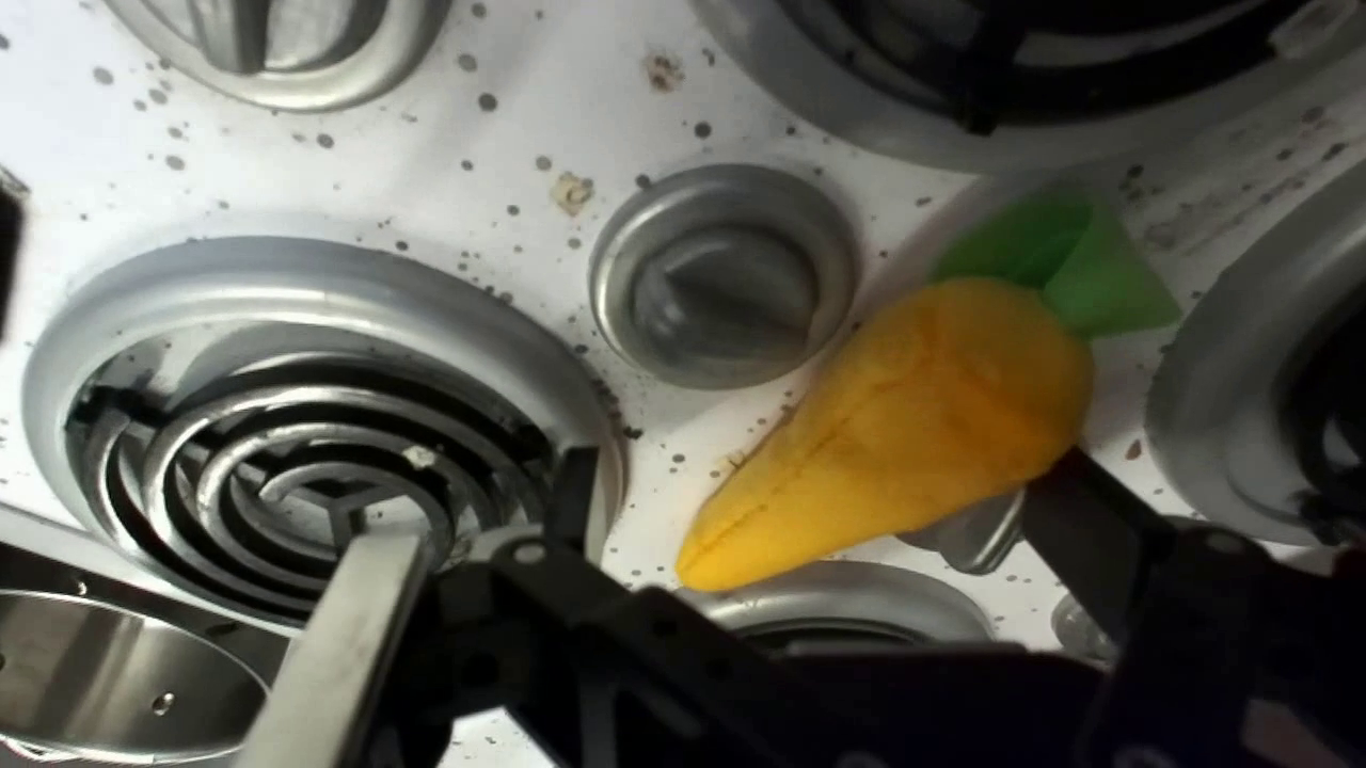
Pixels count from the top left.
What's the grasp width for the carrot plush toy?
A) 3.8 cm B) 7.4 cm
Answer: A)
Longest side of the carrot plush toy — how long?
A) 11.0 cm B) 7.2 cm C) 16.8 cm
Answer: A)
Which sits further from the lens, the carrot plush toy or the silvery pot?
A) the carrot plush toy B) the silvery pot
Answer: B)
